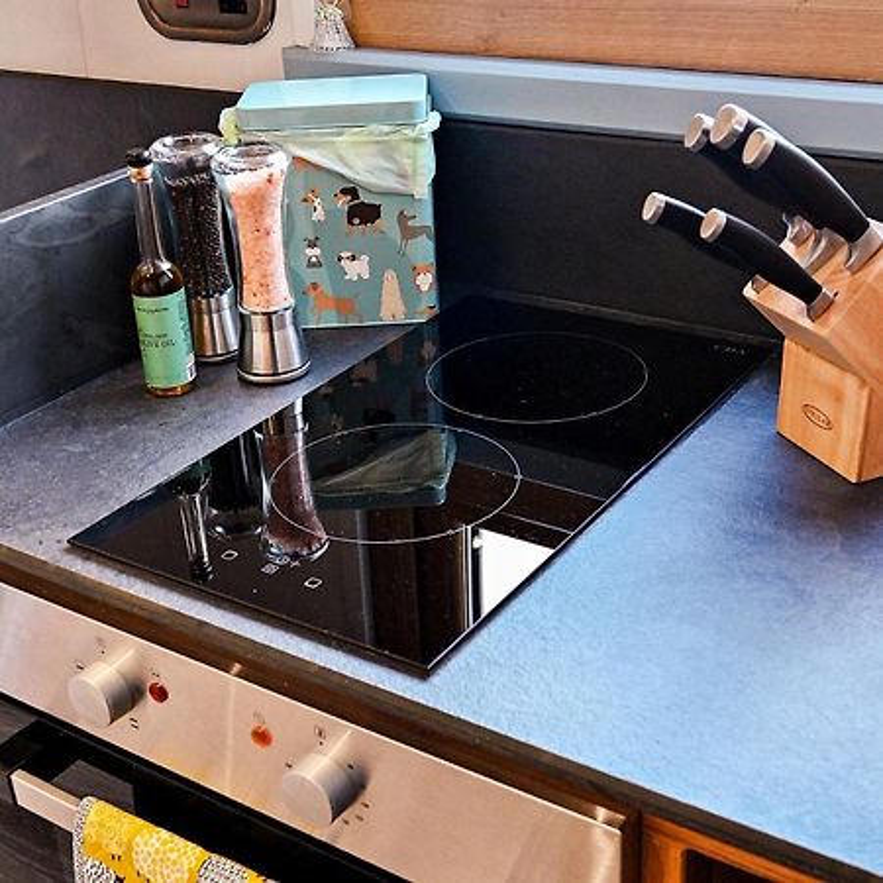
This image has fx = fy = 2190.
I want to know how far the kitchen knife at 766,259 is from the camera. Answer in meters. Digits only.
Answer:
1.6
Depth reading at the green glass bottle at 157,295? Answer in meters. Digits only.
Answer:
1.8
Calculate the distance from the spot at 444,230 to the teal lid at 334,103. Answer in meters. Digits only.
Answer:
0.2
What's the distance to the spot at 104,334 from the camera position? Answer in meters. Digits only.
Answer:
1.9
Find the distance between the pepper grinder at 261,261 and the camera. Answer in meters. Digits only.
Answer:
1.8
I'd like the distance from the camera to the teal lid. Answer in meters. Digits only.
Answer:
1.9
Distance of the spot at 203,552 from the lens? Answer in meters. Digits only.
Answer:
1.6
